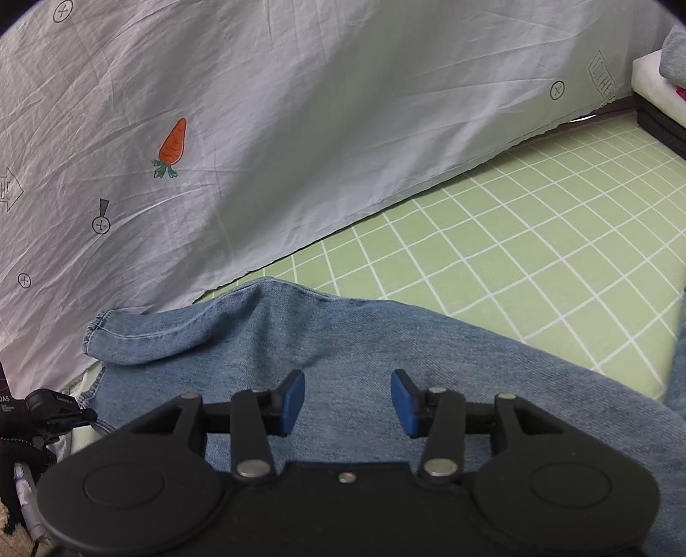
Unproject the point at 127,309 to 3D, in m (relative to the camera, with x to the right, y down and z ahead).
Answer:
(-0.326, 0.018, 0.387)

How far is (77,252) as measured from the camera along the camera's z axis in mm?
311

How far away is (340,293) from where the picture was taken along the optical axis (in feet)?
0.976

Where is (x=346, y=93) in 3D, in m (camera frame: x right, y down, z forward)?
(-0.004, -0.203, 0.271)

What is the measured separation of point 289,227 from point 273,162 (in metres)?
0.083

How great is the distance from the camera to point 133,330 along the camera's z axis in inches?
13.66

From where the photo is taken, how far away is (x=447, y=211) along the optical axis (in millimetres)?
317

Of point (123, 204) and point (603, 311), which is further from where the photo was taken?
point (123, 204)

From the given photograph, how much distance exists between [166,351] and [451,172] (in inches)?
14.46

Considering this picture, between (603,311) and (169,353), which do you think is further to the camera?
(169,353)

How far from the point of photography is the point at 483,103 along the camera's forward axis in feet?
0.926

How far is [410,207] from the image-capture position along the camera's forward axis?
34.3 centimetres

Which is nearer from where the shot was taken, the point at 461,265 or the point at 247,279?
the point at 461,265

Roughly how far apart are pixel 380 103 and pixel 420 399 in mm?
302

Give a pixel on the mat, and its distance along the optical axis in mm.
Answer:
[515, 257], 248 mm

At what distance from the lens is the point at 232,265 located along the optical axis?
0.378 m

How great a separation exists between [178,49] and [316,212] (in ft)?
0.809

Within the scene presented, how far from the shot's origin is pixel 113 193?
0.286 metres

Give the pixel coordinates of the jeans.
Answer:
[343, 334]
